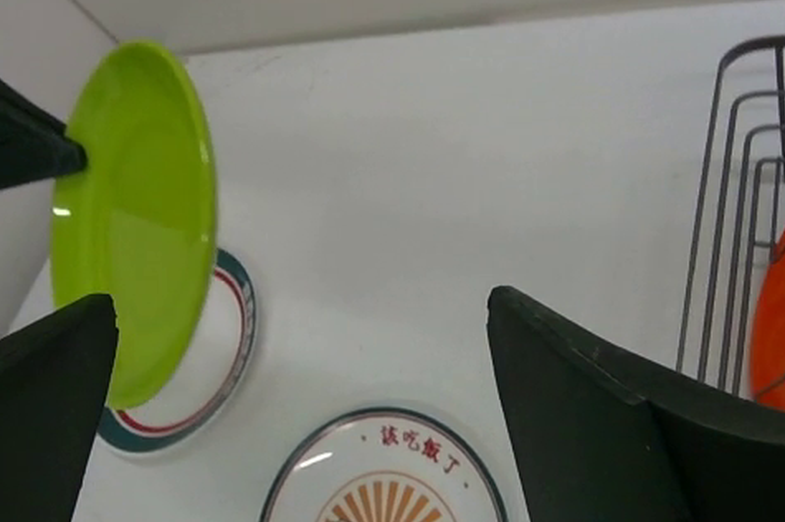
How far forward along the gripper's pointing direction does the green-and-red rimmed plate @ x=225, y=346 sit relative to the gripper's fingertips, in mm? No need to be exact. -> 201 mm.
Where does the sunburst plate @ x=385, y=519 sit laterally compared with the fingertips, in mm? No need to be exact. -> Right by 46 mm.
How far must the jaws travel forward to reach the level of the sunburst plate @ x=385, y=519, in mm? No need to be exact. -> 43 mm.
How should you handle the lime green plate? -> Grip its rim firmly but gently
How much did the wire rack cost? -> I can't tell the rack's price from this photo.
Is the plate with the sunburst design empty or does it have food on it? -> Empty, as far as visible
